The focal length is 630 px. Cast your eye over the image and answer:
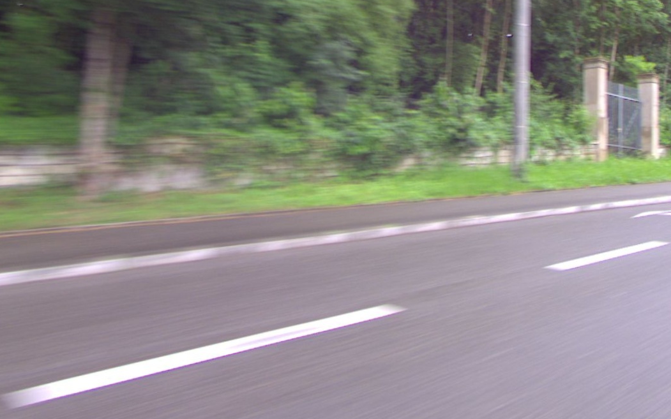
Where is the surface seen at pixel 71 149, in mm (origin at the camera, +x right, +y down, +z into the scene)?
(-4661, -1011, 11046)

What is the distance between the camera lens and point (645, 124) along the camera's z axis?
87.3ft

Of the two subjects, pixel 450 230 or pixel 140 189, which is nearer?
pixel 450 230

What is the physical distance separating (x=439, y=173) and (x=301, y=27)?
5.09 metres

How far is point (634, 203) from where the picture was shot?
14706mm

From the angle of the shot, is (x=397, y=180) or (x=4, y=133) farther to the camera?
(x=397, y=180)

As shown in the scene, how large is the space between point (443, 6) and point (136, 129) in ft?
64.9

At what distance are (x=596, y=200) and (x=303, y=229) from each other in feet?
25.4

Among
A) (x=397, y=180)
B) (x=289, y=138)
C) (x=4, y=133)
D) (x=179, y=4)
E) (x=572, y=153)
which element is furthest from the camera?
(x=572, y=153)

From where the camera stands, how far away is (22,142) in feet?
34.4

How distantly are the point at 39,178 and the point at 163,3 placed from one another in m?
3.76

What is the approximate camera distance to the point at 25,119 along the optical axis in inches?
426

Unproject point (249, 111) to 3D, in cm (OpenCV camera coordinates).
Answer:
(-217, -239, 1579)

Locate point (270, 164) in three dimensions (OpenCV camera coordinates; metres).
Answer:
(-1.43, -0.96, 13.86)

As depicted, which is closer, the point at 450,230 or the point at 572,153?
the point at 450,230

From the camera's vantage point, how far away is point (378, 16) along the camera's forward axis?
58.0ft

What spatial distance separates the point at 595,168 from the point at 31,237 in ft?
57.2

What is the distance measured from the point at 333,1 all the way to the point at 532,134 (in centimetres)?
818

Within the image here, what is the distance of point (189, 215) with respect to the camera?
10.5 m

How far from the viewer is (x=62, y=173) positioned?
11051mm

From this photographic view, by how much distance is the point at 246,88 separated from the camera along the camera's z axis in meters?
13.3

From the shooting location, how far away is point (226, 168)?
43.0ft

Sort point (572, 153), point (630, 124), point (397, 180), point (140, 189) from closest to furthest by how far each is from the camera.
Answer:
point (140, 189), point (397, 180), point (572, 153), point (630, 124)
